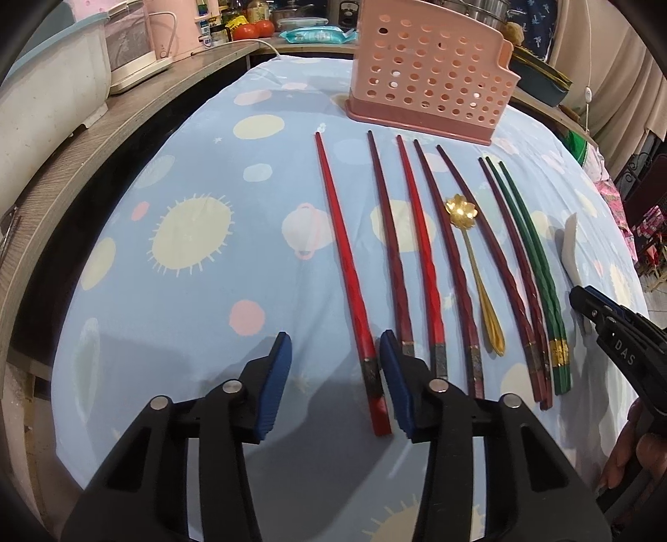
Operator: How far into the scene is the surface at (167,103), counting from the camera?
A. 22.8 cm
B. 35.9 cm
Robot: A
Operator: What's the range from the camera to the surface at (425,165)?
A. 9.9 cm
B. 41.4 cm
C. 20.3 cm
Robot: C
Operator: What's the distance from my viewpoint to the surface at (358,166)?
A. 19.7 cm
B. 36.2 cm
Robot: A
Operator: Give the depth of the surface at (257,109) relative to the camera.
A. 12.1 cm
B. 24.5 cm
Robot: B
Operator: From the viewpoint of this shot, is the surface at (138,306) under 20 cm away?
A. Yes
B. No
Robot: A
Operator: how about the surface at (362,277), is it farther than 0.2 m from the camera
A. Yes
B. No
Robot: B
